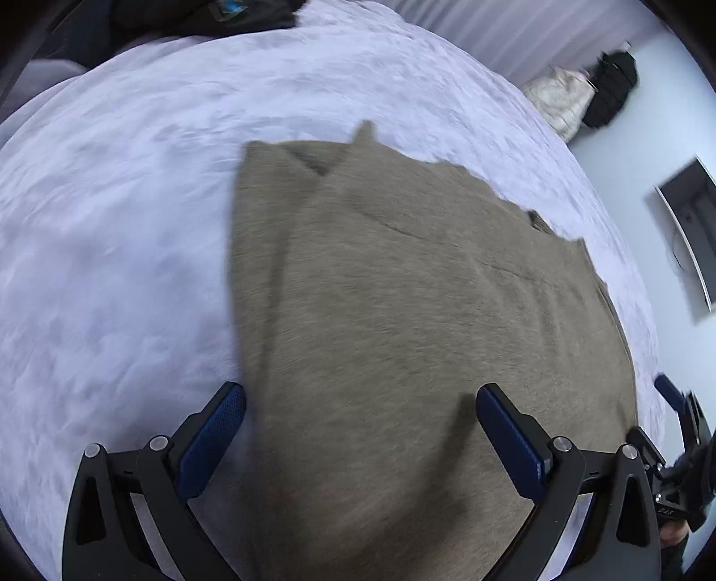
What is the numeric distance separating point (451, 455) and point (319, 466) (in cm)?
6.1

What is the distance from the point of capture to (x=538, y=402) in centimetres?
14.3

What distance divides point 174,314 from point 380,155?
15.2 centimetres

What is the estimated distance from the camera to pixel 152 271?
0.096 meters

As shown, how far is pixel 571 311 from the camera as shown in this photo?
8.12 inches

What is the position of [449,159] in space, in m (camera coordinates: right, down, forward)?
(0.086, -0.138, 0.226)

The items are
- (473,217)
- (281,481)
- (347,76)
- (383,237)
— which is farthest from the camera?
(347,76)

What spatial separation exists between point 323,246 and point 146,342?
0.087 m

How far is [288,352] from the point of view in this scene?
0.321 ft

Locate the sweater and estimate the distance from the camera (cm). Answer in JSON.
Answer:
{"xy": [402, 335], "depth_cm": 12.0}

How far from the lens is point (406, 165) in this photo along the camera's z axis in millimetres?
174

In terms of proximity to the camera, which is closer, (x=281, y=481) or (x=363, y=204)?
(x=281, y=481)

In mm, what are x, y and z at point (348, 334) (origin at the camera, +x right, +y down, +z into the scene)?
(-5, 11, 110)

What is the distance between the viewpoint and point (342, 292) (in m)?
0.115

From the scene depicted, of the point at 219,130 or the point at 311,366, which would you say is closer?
the point at 311,366

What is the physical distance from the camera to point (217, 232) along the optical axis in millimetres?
116

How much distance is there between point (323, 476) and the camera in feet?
0.280

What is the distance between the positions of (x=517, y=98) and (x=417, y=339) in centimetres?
93.5
